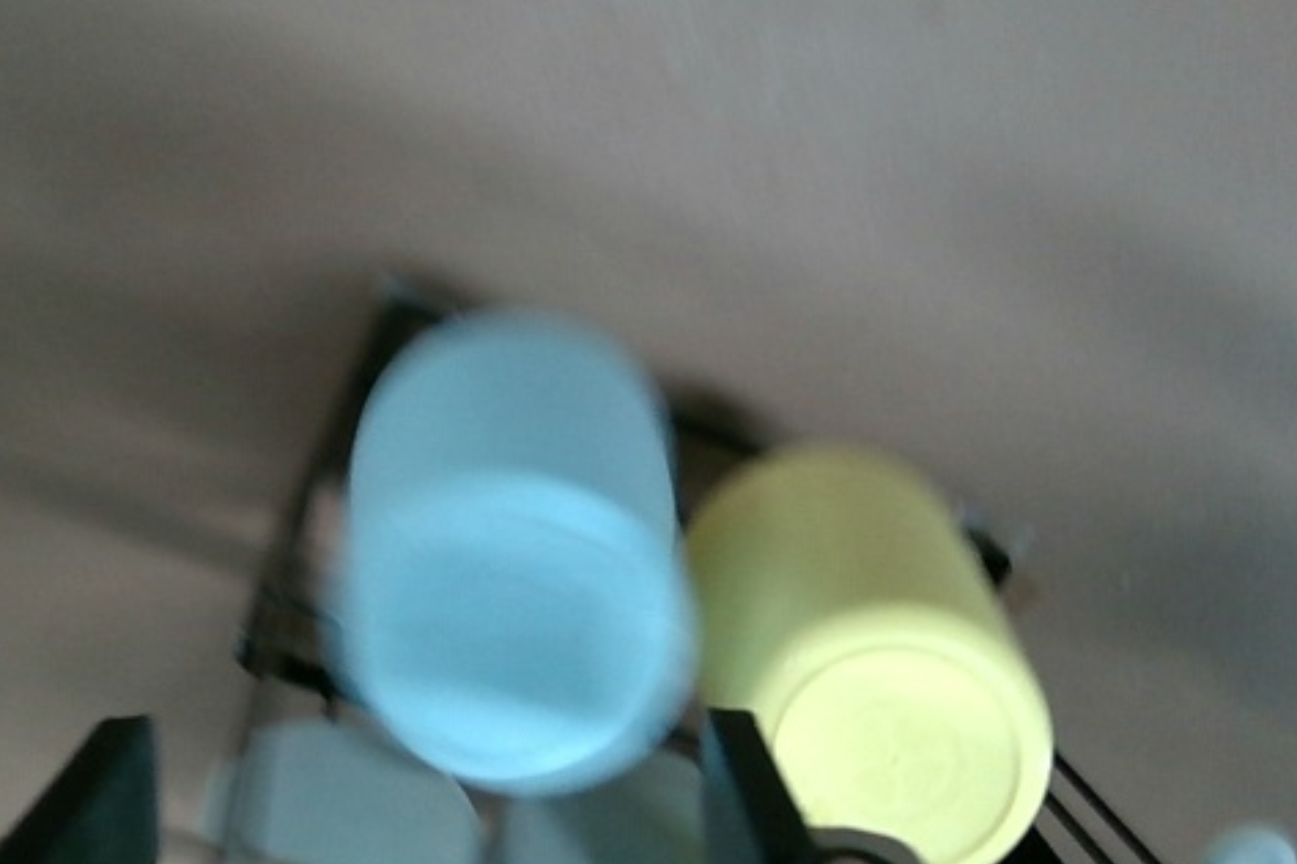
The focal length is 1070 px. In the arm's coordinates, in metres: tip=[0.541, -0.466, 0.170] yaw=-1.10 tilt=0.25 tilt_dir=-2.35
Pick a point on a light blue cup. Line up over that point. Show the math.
Light blue cup: at (511, 599)
Where the gripper would land: (431, 723)
Gap right in the picture ≈ 0.013 m
Gap up in the picture ≈ 0.017 m
Picture right, in the arm's axes = (cos(yaw), sin(yaw)) = (cos(-1.10), sin(-1.10)) = (0.454, -0.891)
Picture up, in the arm's axes = (-sin(yaw), cos(yaw)) = (0.891, 0.454)
Move = gap right · picture right + gap up · picture up = 0.013 · (0.454, -0.891) + 0.017 · (0.891, 0.454) = (0.021, -0.004) m
Target = tip + move = (0.541, -0.466) + (0.021, -0.004) = (0.562, -0.470) m
Distance to move = √(0.021² + (-0.004)²) = 0.021 m
Lined up to begin with (within 0.02 m)? 0.021 ≥ 0.02, so no
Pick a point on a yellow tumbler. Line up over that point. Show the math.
Yellow tumbler: at (854, 621)
Where the gripper would land: (431, 723)
Gap right in the picture ≈ 0.083 m
Gap up in the picture ≈ -0.007 m, after correcting for the viewing angle (in raw pixels, the point is above the landing spot)
Picture right, in the arm's axes = (cos(yaw), sin(yaw)) = (cos(-1.10), sin(-1.10)) = (0.454, -0.891)
Picture up, in the arm's axes = (-sin(yaw), cos(yaw)) = (0.891, 0.454)
Move = gap right · picture right + gap up · picture up = 0.083 · (0.454, -0.891) + (-0.007) · (0.891, 0.454) = (0.031, -0.077) m
Target = tip + move = (0.541, -0.466) + (0.031, -0.077) = (0.572, -0.543) m
Distance to move = √(0.031² + (-0.077)²) = 0.083 m
Lined up to begin with (within 0.02 m)? 0.083 ≥ 0.02, so no
